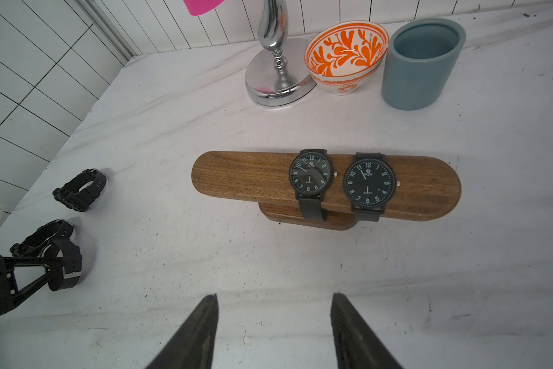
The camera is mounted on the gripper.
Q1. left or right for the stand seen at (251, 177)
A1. left

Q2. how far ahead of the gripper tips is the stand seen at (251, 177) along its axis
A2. 140 mm

